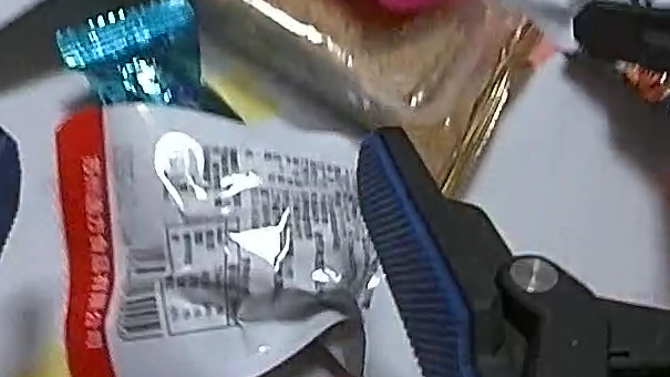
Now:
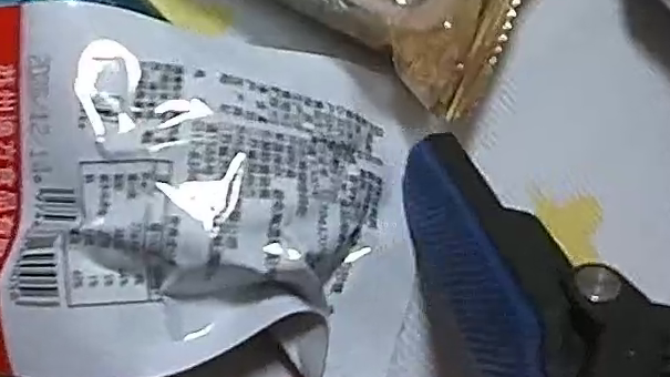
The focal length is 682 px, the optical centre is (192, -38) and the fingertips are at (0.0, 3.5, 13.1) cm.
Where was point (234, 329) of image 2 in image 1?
[293, 340]
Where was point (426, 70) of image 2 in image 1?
[429, 156]
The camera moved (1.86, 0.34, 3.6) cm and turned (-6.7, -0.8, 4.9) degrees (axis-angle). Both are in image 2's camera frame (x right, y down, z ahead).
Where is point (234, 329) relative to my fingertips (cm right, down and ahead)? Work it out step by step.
Same point in image 1: (293, 340)
Lens distortion: too large to triangulate
Depth by eye ~ 9.5 cm
Right of the camera ~ 0.7 cm
Down from the camera ~ 5.7 cm
From the fingertips = (right, down, depth) - fingertips = (0.7, 5.7, 9.5) - (0.0, 3.5, 13.1) = (0.7, 2.2, -3.6) cm
Between the fingers? maybe
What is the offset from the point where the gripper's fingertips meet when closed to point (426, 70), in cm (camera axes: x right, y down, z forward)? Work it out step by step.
Same point in image 1: (429, 156)
Lens distortion: too large to triangulate
Depth by eye ~ 11.5 cm
Right of the camera ~ 4.2 cm
Down from the camera ~ 1.9 cm
From the fingertips = (right, down, depth) - fingertips = (4.2, 1.9, 11.5) - (0.0, 3.5, 13.1) = (4.2, -1.6, -1.6) cm
Between the fingers? no
